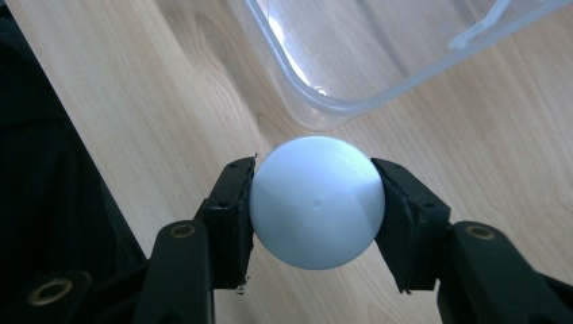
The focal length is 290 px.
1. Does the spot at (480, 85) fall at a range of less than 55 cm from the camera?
Yes.
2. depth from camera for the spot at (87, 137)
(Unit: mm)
It's 235 mm away.
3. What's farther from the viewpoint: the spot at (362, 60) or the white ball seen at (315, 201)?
That would be the spot at (362, 60).
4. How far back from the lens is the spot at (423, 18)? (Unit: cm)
Close to 24.5 cm.
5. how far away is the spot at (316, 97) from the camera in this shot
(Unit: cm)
That's 23.9 cm.
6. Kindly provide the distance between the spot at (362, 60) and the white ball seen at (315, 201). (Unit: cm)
roughly 19.2 cm
